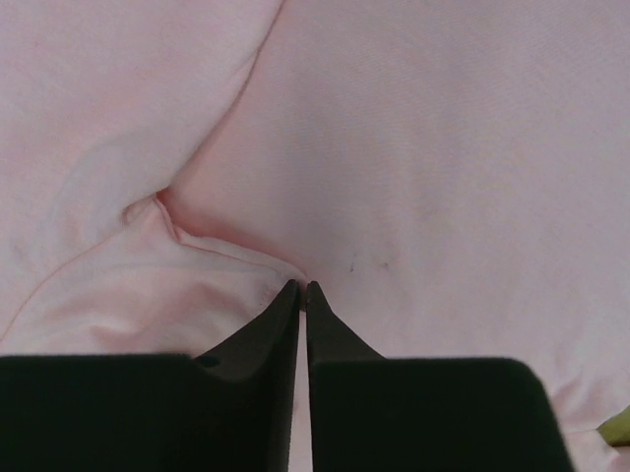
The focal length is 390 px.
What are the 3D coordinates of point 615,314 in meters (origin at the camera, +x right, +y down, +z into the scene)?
(0.134, 0.033, 0.172)

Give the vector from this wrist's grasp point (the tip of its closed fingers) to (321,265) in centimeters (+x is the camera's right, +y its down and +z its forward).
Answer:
(0.7, -0.7, 1.0)

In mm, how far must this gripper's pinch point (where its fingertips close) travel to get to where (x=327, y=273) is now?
15

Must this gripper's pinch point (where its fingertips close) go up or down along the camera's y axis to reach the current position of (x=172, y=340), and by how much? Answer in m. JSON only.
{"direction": "down", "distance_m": 0.026}

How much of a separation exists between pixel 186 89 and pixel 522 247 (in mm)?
144

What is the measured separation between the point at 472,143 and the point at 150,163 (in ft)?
0.391

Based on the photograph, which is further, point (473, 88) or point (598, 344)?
point (598, 344)

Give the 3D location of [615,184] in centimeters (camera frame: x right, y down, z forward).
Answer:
(11.7, -2.2, 15.0)

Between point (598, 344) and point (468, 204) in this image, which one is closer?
point (468, 204)

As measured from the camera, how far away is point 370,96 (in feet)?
0.445

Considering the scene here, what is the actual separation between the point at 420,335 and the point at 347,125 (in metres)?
0.098

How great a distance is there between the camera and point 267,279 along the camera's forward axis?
161mm

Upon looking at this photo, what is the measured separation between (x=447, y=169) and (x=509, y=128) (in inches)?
1.03

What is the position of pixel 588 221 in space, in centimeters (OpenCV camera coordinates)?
(11.0, -0.8, 15.5)

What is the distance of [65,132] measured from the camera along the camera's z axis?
0.137 meters

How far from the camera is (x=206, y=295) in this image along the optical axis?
162 mm

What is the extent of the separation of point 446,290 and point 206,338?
0.344 ft

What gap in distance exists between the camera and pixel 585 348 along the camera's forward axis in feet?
0.585

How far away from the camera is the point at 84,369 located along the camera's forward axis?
34 mm

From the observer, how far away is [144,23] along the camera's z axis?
0.411 ft

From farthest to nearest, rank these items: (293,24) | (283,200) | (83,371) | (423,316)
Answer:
1. (423,316)
2. (283,200)
3. (293,24)
4. (83,371)

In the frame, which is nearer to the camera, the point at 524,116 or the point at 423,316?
the point at 524,116

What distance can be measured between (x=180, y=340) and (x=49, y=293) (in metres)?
0.057

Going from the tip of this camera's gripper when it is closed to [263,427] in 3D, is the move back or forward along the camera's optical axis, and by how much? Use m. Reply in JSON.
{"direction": "back", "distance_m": 0.090}

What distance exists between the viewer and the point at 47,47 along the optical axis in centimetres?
12.7

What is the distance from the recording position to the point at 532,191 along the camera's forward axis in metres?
0.150

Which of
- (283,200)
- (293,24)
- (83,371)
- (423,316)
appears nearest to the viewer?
(83,371)
